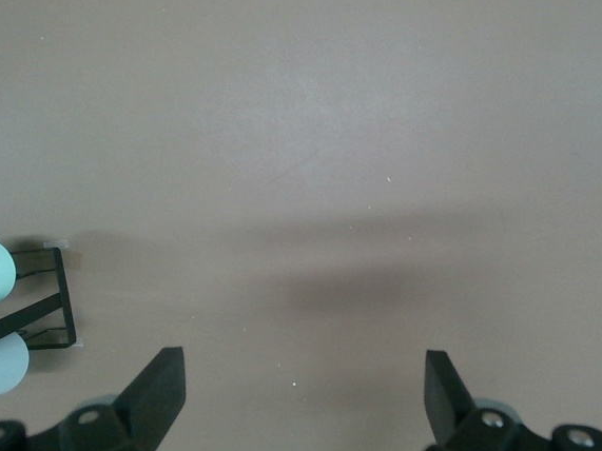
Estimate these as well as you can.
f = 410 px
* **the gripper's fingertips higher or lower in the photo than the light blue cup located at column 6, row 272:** lower
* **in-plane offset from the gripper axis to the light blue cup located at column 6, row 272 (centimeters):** left: 33.8; down: 3.8
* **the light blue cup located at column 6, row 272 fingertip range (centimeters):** 43.3
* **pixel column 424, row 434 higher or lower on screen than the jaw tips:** lower
